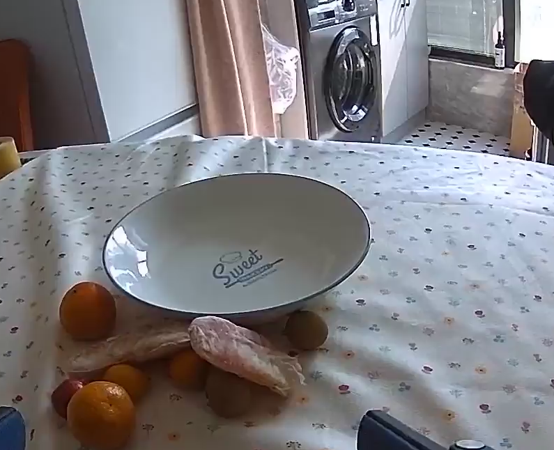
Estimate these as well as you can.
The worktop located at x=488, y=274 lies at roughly 40 cm from the camera.
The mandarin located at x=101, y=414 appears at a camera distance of 26 cm.
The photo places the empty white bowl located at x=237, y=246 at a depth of 45 cm.
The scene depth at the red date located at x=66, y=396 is 28 cm.
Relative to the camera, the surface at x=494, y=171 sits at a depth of 58 cm.
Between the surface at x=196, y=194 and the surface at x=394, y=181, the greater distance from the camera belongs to the surface at x=394, y=181.
